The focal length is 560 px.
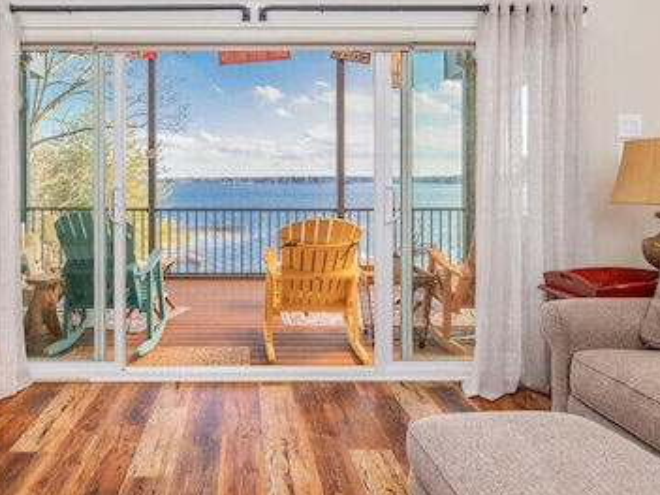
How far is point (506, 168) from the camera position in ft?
10.4

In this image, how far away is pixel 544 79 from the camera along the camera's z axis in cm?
314

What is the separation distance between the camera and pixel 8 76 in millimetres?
2740

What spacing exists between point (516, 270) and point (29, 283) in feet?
8.97

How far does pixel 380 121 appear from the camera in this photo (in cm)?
331

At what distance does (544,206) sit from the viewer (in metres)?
3.22

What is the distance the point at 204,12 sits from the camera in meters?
2.98

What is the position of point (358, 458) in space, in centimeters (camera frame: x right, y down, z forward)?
(10, 86, 247)

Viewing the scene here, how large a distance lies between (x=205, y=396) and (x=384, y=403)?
0.95 metres

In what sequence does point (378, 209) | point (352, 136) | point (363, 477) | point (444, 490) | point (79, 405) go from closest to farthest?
point (444, 490)
point (363, 477)
point (79, 405)
point (378, 209)
point (352, 136)

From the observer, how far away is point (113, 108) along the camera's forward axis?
3.06 meters

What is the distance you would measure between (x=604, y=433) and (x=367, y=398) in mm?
1641

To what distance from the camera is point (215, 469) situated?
90.6 inches

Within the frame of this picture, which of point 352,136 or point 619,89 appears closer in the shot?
point 619,89

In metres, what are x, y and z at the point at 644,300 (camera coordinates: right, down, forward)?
(1.27, 0.20, 2.55)

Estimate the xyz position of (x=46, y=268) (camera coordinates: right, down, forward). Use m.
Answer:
(-1.68, 0.12, 3.15)

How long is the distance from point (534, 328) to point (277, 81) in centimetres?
561

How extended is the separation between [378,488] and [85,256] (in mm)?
2036

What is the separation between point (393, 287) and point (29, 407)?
2.11 meters

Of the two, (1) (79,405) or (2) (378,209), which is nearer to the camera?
(1) (79,405)

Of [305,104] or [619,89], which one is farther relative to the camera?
[305,104]

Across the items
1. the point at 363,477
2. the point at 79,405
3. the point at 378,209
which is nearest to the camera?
the point at 363,477

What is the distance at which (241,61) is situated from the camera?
7.29 meters
